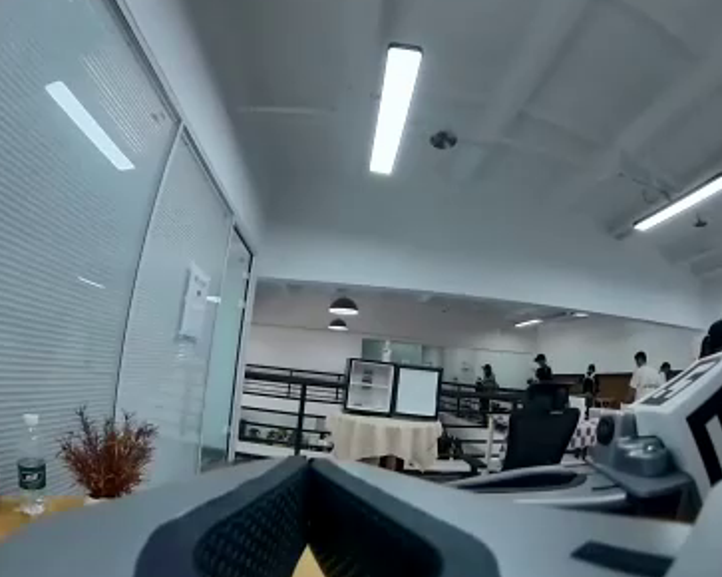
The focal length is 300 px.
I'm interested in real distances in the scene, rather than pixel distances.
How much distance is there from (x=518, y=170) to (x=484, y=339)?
2805 mm

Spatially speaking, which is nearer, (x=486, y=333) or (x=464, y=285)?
(x=464, y=285)

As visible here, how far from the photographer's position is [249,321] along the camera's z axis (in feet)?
10.406

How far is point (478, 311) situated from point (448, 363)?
106.2 centimetres

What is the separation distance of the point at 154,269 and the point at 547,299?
4265 millimetres

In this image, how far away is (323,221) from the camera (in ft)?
12.013

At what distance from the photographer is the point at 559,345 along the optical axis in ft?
17.251

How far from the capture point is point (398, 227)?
3761 mm

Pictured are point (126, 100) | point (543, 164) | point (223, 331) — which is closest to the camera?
point (126, 100)

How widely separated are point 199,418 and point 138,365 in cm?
103.2

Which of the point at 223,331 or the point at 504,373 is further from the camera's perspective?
the point at 504,373

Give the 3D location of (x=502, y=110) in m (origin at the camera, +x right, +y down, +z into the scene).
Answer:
(1.441, -1.769, 2.749)

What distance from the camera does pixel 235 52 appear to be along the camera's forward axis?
1941mm

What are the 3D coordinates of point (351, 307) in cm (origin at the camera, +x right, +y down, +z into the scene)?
(-14.7, 28.7, 458.4)

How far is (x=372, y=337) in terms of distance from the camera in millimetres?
4863

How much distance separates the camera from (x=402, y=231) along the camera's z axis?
375.3 cm

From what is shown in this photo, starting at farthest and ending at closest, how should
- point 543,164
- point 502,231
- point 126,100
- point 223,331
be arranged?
point 502,231, point 543,164, point 223,331, point 126,100

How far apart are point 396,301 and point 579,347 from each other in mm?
3637

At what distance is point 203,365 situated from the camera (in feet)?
6.492

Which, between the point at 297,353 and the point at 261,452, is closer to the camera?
the point at 261,452

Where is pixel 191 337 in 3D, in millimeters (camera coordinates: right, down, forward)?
(-1102, 311, 1746)

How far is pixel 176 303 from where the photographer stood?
1.509 meters

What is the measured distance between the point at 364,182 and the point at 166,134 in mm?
2910
